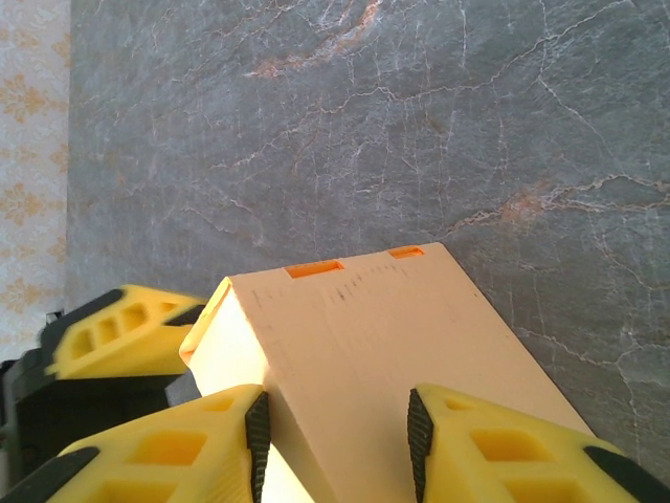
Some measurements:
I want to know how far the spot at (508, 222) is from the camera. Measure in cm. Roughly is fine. Estimated at 15cm.
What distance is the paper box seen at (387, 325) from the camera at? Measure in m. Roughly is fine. The paper box seen at (387, 325) sits about 0.12m away.
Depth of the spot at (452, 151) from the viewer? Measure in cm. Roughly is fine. Looks like 16cm.
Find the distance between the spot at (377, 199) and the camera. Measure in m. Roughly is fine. It's roughly 0.19m from the lens.
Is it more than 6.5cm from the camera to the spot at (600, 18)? Yes.
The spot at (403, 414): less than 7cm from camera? No.
